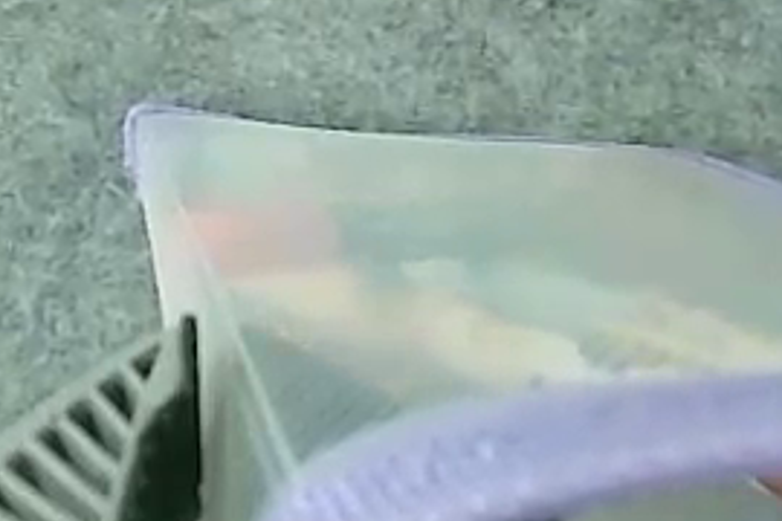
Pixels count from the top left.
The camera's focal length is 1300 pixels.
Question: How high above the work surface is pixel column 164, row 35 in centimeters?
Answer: Approx. 0.0 cm.

